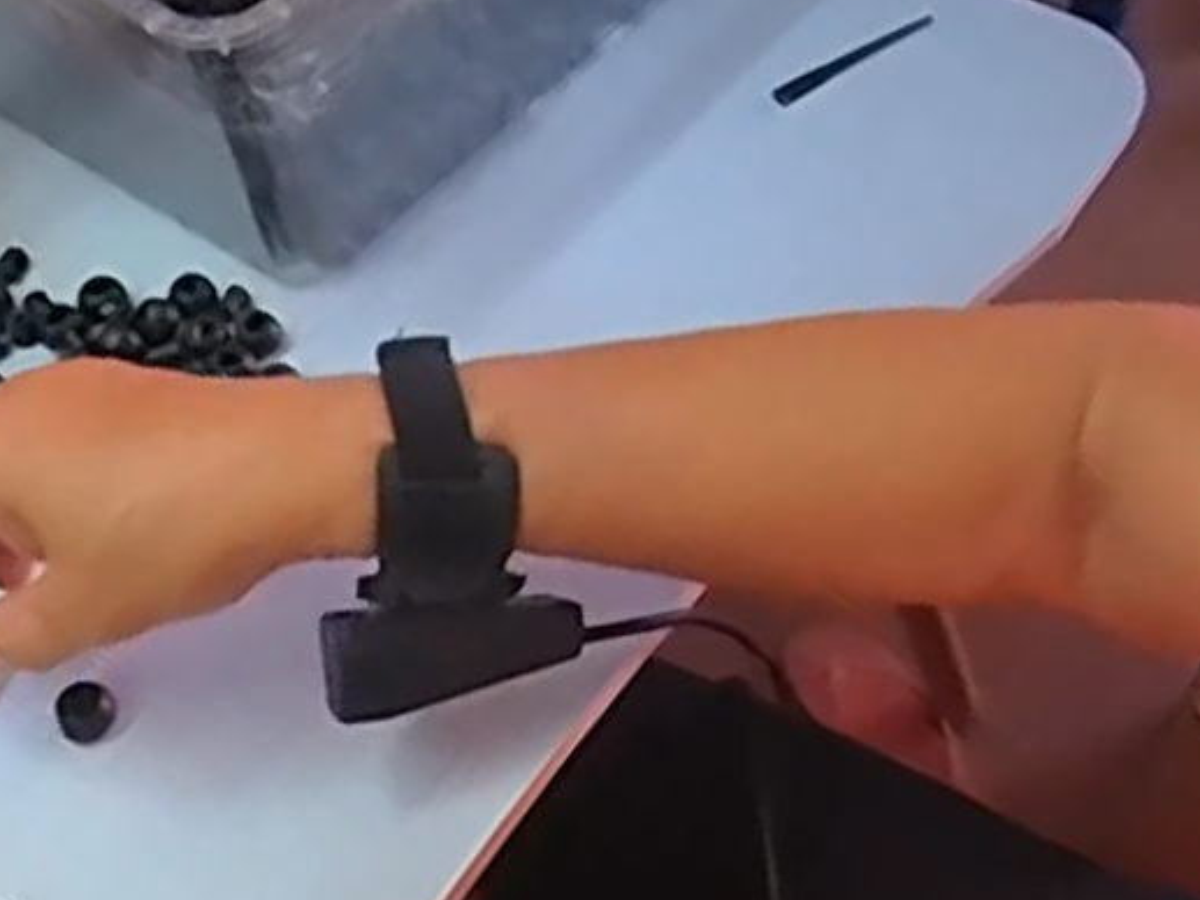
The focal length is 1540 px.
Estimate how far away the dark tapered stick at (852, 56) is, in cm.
66.4
